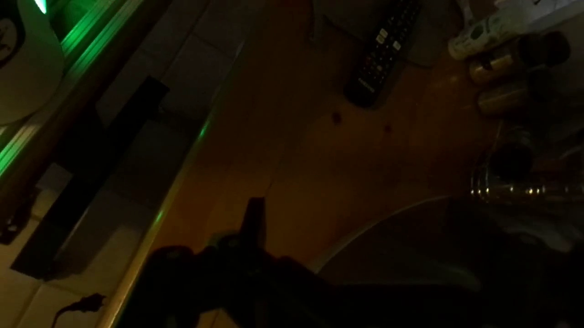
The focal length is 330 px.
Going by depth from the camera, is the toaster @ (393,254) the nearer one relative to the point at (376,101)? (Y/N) Y
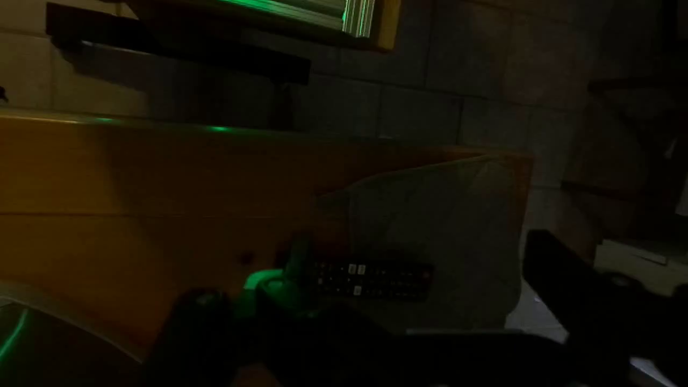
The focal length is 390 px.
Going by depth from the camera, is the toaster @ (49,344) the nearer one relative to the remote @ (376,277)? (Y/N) Y
